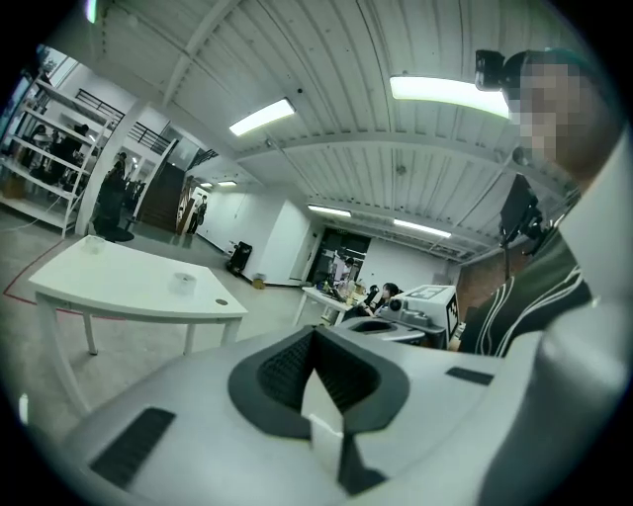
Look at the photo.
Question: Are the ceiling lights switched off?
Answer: No, the ceiling lights are on.

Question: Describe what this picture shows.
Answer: A fisheye view over a grey gripper shows a large workshop-like room with a white table, a shelving unit, a few people and bright ceiling lights.

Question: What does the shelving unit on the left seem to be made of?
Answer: White-painted metal

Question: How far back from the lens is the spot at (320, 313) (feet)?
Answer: 9.9 feet

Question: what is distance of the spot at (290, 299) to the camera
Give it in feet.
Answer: 10.5 feet

